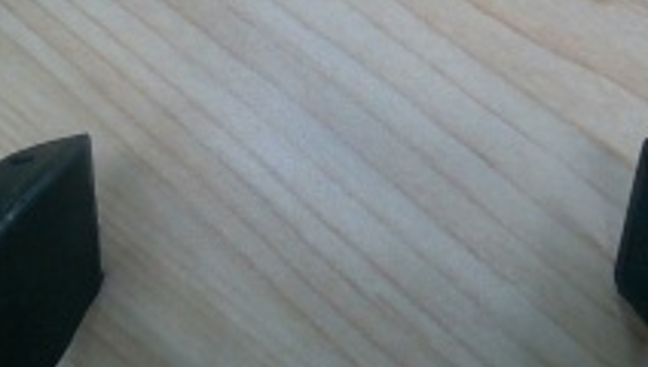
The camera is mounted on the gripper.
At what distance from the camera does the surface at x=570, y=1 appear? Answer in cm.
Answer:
Roughly 12.6 cm.
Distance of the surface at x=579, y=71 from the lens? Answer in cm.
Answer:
Roughly 12.0 cm from the viewpoint.
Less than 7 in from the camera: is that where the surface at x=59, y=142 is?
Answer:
Yes
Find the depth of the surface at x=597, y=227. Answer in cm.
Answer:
Depth: 10.7 cm.
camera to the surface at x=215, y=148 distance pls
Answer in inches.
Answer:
Close to 4.4 in.
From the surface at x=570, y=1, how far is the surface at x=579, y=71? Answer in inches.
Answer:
Around 0.6 in.
